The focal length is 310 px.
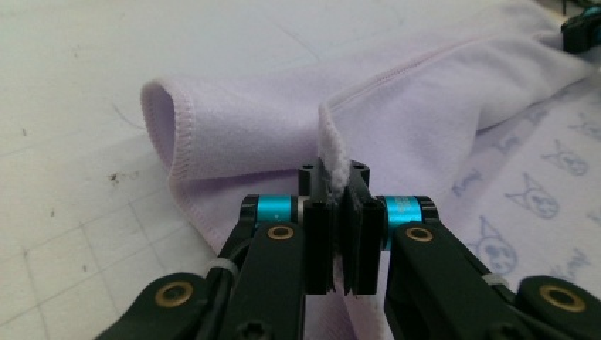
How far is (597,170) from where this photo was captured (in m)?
0.201

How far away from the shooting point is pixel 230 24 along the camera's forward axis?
250 millimetres

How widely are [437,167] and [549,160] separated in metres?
0.096

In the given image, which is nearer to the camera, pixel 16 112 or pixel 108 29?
pixel 16 112

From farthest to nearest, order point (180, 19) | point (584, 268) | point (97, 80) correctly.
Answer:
point (180, 19), point (97, 80), point (584, 268)

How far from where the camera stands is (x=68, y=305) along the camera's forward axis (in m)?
0.108

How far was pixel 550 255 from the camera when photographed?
152 mm

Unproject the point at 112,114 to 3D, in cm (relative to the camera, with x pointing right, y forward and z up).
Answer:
(-10.4, 16.9, 3.0)

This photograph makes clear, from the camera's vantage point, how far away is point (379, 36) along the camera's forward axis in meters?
0.276

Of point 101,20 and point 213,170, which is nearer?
point 213,170

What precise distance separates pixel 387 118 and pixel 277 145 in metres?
0.079

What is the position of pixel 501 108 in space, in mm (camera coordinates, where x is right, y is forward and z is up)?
(139, 210, 42)

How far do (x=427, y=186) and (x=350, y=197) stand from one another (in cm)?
9.1

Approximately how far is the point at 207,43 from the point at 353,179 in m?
0.187

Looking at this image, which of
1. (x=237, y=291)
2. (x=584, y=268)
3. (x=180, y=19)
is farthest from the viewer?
(x=180, y=19)

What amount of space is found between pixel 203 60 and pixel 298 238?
7.22 inches

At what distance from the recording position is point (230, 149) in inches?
4.47

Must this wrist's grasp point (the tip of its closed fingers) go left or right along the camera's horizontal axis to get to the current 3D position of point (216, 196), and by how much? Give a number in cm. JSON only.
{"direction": "left", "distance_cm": 4.6}

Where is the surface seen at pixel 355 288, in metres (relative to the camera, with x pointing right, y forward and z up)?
(0.015, 0.082, -0.032)

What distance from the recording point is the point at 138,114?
0.172 metres

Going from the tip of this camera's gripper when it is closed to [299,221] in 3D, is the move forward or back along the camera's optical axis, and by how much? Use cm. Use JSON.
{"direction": "back", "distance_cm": 2.9}

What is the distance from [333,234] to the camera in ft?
0.278

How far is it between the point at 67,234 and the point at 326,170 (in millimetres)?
109

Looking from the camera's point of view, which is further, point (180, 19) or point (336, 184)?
point (180, 19)

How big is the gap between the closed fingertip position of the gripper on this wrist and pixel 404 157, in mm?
70

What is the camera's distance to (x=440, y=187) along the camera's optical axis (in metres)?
0.161

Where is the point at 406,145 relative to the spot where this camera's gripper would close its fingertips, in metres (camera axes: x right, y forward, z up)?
(0.048, 0.056, 0.020)
